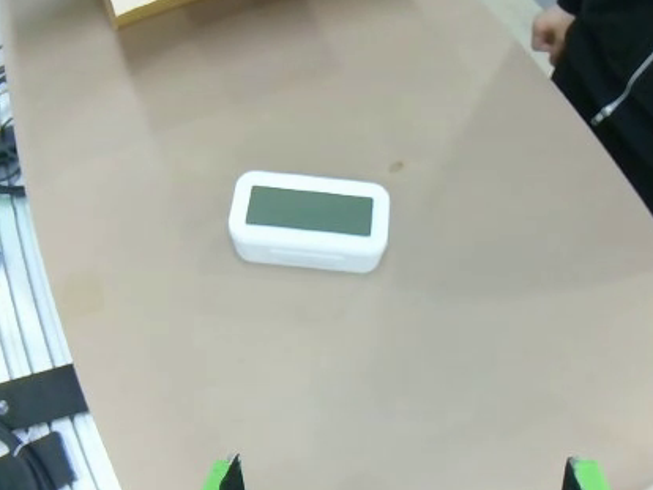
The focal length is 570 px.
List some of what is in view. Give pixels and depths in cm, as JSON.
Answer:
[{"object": "unwrapped clock", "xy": [309, 222], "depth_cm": 48.8}]

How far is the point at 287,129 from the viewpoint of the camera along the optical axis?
0.587m

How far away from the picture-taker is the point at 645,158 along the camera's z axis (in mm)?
626

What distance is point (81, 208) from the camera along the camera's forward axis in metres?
0.539

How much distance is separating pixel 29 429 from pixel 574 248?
627 millimetres

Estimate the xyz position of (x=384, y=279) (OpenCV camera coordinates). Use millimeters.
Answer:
(52, 31, 517)

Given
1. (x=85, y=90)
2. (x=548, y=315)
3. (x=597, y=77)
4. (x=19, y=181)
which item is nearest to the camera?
(x=548, y=315)

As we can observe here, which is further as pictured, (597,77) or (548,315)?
(597,77)

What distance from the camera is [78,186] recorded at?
21.68 inches

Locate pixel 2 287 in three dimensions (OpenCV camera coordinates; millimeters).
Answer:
(-419, 44, 657)

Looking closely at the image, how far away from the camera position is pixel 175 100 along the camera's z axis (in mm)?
601

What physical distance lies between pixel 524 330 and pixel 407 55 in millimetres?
344

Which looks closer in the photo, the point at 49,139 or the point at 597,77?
the point at 49,139

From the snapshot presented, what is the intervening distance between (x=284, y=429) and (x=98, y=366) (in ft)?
0.573

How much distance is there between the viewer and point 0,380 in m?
0.601

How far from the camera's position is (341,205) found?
0.496 meters

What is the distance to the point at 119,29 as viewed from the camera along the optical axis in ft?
2.141

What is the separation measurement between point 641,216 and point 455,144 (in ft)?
0.730
